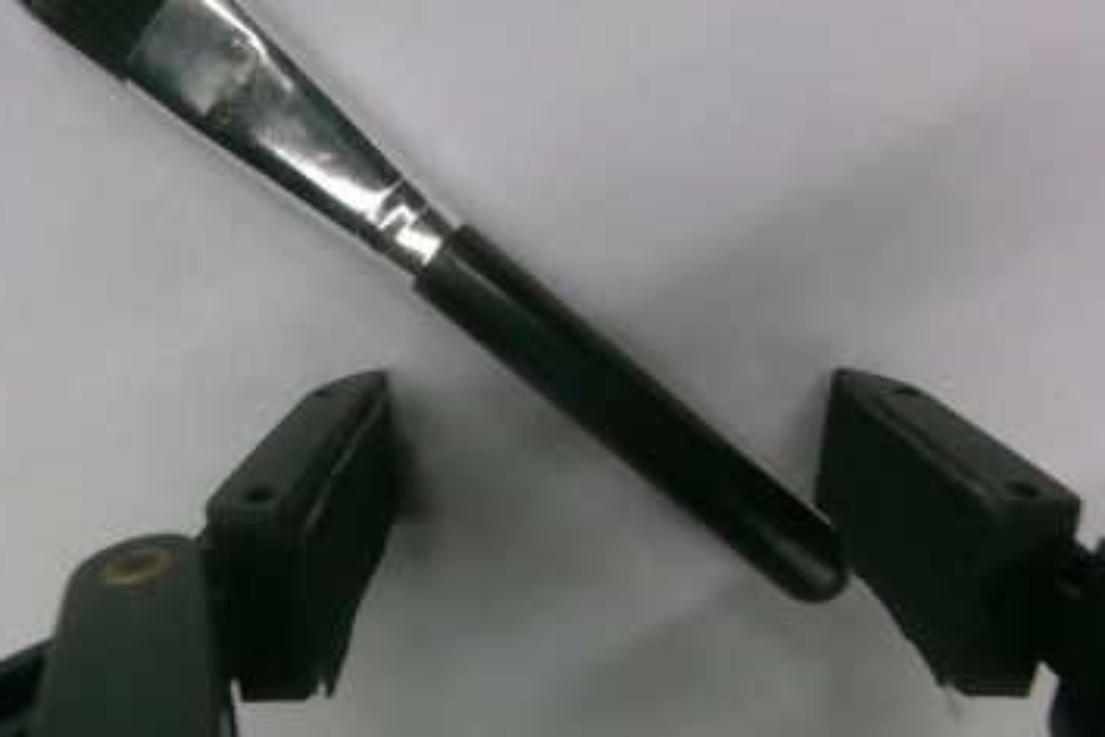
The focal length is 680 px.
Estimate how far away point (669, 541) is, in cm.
10.6
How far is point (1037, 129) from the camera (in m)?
0.10
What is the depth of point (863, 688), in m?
0.11
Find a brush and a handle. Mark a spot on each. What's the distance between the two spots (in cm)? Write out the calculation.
Brush: at (185, 48), depth ≈ 7.9 cm
Handle: at (472, 282), depth ≈ 8.0 cm
Difference across the image ≈ 4.3 cm
Depth difference = 8.0 - 7.9 = 0.1 cm
Total distance = √(difference across the image² + depth difference²) = √(4.3² + 0.1²) = 4.3 cm
